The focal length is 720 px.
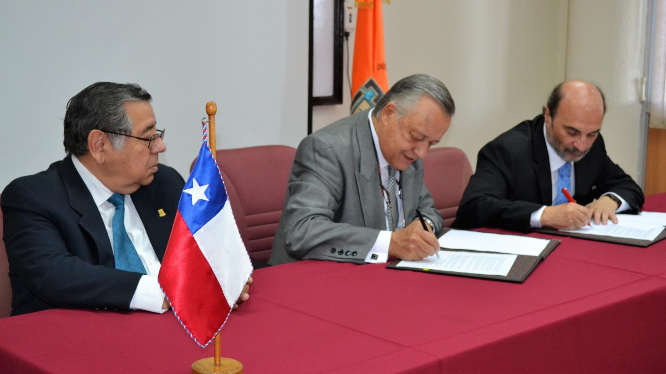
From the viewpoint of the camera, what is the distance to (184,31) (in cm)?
369

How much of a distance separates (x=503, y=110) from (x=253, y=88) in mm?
2528

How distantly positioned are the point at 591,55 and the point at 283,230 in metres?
3.84

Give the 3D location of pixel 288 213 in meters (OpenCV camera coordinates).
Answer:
(-0.15, 0.09, 2.37)

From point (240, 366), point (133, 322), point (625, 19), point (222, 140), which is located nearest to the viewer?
point (240, 366)

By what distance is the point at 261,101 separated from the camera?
4102mm

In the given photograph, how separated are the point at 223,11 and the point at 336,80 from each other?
105 centimetres

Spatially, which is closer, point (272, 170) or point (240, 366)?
point (240, 366)

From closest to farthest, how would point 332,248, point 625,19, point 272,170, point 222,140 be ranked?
point 332,248
point 272,170
point 222,140
point 625,19

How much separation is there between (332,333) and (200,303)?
358mm

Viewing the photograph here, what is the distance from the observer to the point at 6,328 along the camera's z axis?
5.19 feet

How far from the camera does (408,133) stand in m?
2.48

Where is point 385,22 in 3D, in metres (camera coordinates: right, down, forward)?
(0.36, -1.11, 4.88)

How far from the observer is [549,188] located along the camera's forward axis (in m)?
3.15

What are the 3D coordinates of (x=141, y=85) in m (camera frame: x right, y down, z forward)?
(-0.94, -0.50, 3.53)

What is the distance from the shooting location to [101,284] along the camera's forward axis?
172cm

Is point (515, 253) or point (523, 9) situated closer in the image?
point (515, 253)

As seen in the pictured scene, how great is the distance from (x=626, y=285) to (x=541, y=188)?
1.18 metres

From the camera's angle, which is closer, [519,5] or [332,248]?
[332,248]

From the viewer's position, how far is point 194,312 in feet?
4.33

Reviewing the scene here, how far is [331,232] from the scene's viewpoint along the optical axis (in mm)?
2232

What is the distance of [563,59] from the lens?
601 centimetres

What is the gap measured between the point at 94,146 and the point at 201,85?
1810mm
